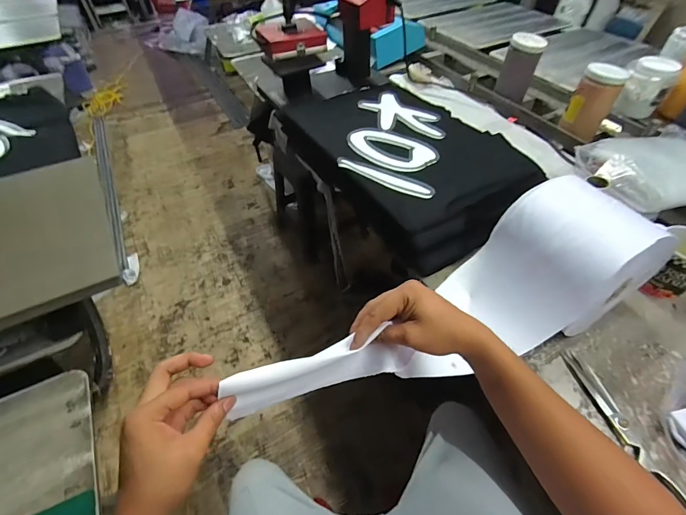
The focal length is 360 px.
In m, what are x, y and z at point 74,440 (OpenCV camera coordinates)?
(-0.393, 0.268, 0.525)

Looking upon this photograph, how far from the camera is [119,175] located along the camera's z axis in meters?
2.160

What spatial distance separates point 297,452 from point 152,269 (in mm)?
1109

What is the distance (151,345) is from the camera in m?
1.464

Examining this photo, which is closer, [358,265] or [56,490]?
[56,490]

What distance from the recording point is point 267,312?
1.545 metres

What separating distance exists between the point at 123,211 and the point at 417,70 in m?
1.703

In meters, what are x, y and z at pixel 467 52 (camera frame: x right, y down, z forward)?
(0.476, -0.783, 1.368)

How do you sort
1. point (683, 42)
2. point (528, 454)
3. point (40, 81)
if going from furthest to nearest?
point (40, 81), point (683, 42), point (528, 454)

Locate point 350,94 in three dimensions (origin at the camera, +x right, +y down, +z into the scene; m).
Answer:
(0.023, -0.497, 1.097)

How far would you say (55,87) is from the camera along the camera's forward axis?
4.104 feet

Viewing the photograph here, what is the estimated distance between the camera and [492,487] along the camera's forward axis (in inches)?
22.32

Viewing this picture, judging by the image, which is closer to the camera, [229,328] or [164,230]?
[229,328]

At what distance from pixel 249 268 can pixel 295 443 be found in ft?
2.686

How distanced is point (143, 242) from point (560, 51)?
6.664 feet

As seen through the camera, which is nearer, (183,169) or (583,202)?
(583,202)

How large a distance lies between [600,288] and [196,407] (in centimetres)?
51.7

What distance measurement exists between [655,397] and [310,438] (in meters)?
0.990

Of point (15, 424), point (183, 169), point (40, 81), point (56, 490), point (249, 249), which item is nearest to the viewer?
point (56, 490)

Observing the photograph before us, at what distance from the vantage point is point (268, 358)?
140.7 centimetres

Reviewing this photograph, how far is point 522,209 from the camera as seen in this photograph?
55.0 cm

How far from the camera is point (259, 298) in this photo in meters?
1.599

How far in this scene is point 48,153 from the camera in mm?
1034
